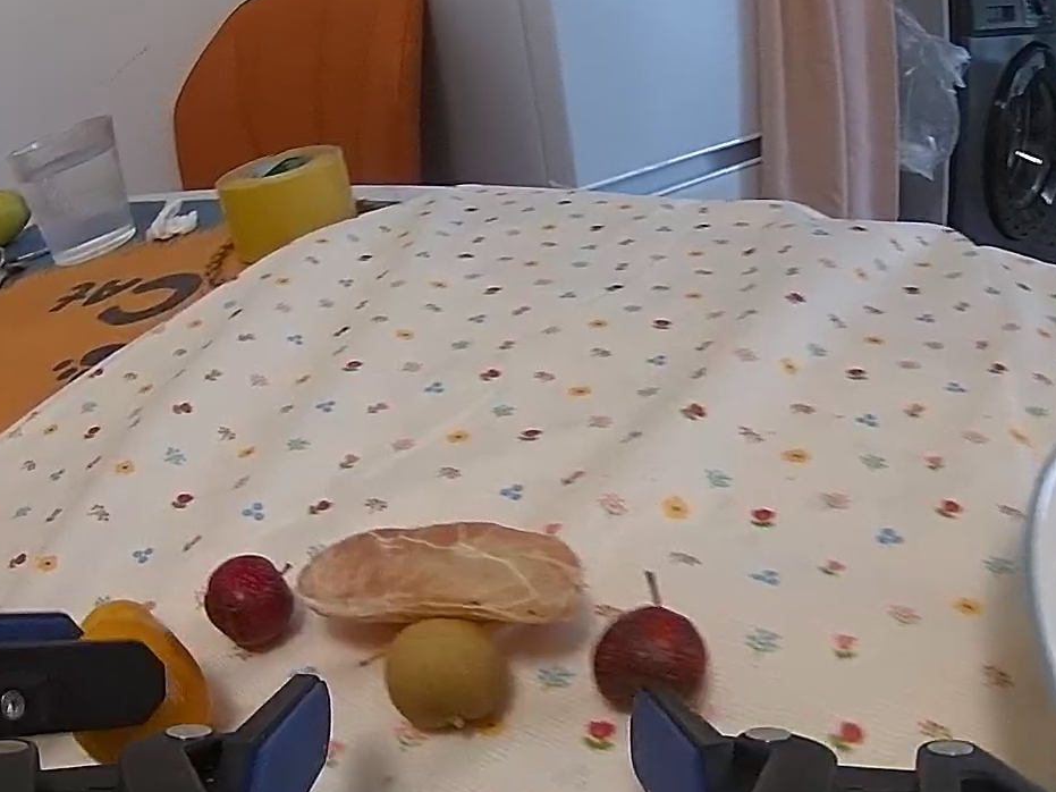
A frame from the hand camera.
Q: To tow the stemmed red fruit at [650, 654] farther from the yellow tape roll, which way should the robot drag it, left or right?
A: right
Q: To line the yellow tape roll up vertically with the green-yellow fruit at [446, 671] in the picture, must the yellow tape roll slide to the left?
A: no
Q: Someone named the side of the stemmed red fruit at [650, 654] that the green-yellow fruit at [446, 671] is on and got it right. Which side did they name, right or left?
A: left
Q: Does the yellow tape roll fail to be nearer the lens than the stemmed red fruit at [650, 654]?
A: yes
Q: If two balls were rolled at equal speed straight from the camera, one to the green-yellow fruit at [446, 671] and one to the yellow tape roll, which object would be hit later, the yellow tape roll or the green-yellow fruit at [446, 671]?
A: the yellow tape roll
Q: If the gripper ignored the item closer to the image's bottom edge, which of the green-yellow fruit at [446, 671] or the yellow tape roll would it pick?
A: the yellow tape roll
